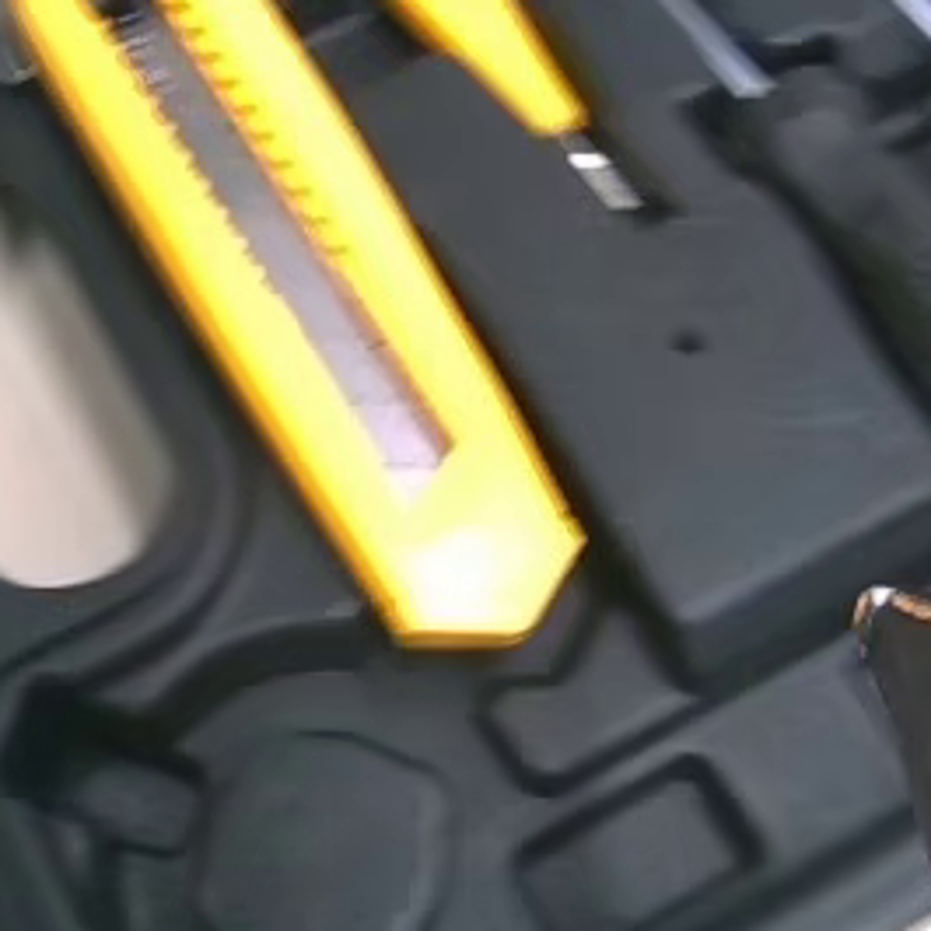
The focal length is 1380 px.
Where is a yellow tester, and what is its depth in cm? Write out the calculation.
Position in the image: (201, 106)
Endpoints: (171, 286), (377, 166)
Size in pixels = √((377 - 171)² + (286 - 166)²) = 238 px
Physical size ≈ 3.1 cm
Depth = focal length × physical size / size in pixels = 1380 × 3.1 / 238 = 18.0 cm
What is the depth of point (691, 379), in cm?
16.4
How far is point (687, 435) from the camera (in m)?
0.161
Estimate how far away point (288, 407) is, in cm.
15.9
